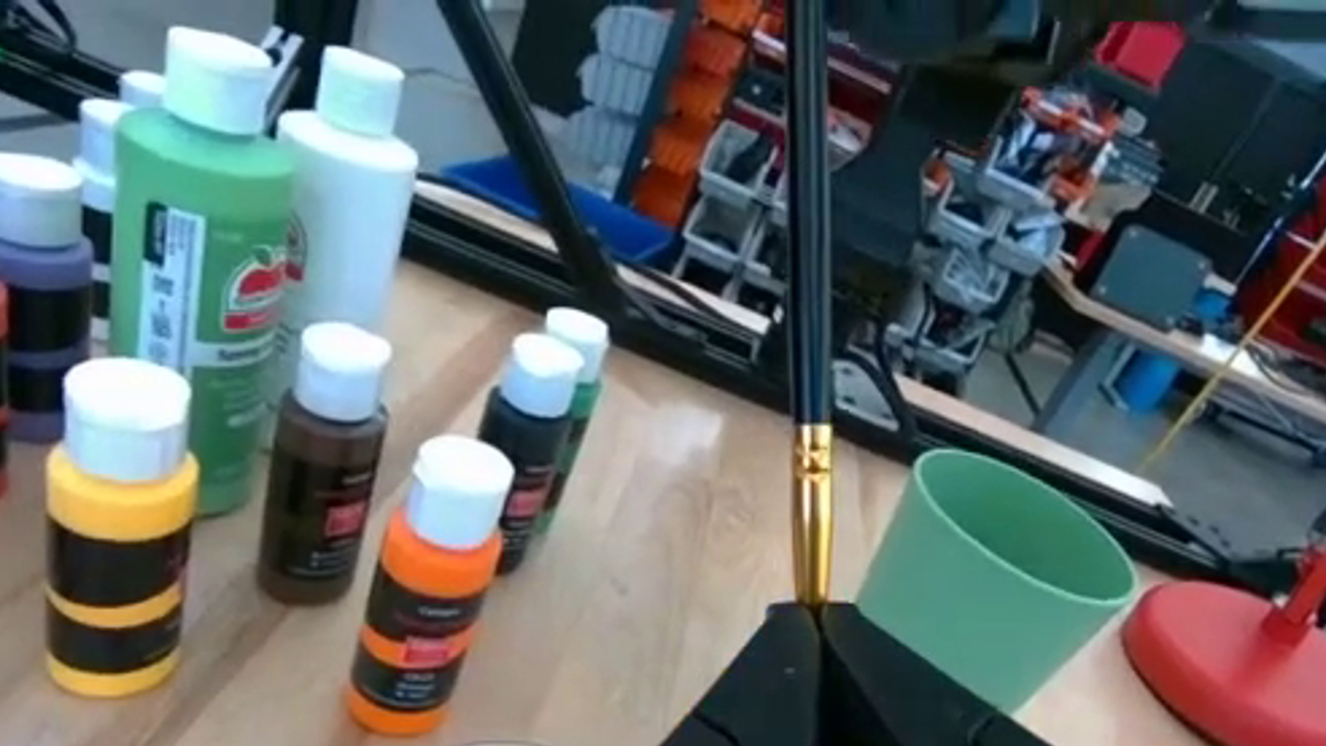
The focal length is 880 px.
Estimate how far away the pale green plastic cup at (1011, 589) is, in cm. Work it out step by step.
True size ~ 7.4 cm
Edge pixels: (899, 509), (1085, 642)
Apparent size = sqrt((1085 - 899)**2 + (642 - 509)**2) = 229 px
Distance = focal length * true size / apparent size = 880 * 7.4 / 229 = 28.4 cm
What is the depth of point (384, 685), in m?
0.268
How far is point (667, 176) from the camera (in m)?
2.391
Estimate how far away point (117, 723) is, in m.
0.248
